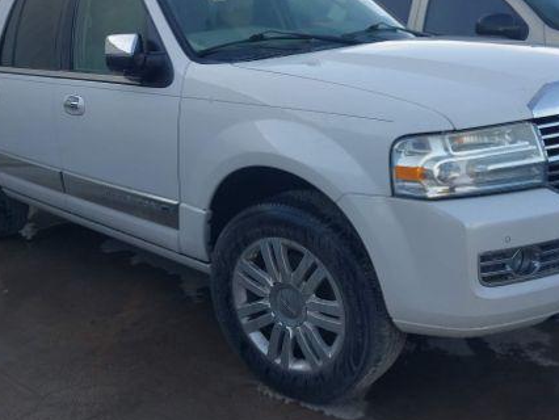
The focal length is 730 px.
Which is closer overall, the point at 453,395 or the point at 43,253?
the point at 453,395

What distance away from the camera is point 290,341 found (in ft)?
10.2

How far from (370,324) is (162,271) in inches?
94.7

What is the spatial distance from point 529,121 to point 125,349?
230cm

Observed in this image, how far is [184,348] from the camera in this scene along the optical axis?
3756mm

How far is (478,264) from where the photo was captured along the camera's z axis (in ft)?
8.10

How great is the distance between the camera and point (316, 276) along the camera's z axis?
2.91 metres

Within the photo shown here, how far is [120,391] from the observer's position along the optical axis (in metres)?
3.35

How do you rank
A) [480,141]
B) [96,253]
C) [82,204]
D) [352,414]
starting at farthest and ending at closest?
[96,253] > [82,204] > [352,414] > [480,141]

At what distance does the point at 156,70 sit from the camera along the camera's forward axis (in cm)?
342

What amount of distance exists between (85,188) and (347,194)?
2.02m

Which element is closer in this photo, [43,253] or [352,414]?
[352,414]

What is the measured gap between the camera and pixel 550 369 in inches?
131

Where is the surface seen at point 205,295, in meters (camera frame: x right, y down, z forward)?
(-0.45, 0.52, 4.41)

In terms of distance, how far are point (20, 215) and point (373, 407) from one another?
351 centimetres

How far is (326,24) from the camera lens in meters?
3.86

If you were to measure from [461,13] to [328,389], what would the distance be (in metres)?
4.57

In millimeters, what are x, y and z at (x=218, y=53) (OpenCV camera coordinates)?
(-290, -745, 3440)

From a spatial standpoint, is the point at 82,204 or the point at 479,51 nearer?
the point at 479,51

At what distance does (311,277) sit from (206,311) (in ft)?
4.59

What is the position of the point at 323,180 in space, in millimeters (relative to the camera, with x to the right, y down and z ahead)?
(165, -111, 2730)

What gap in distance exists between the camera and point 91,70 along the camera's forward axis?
399 cm

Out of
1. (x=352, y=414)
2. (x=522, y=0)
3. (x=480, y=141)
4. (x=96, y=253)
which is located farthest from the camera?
(x=522, y=0)
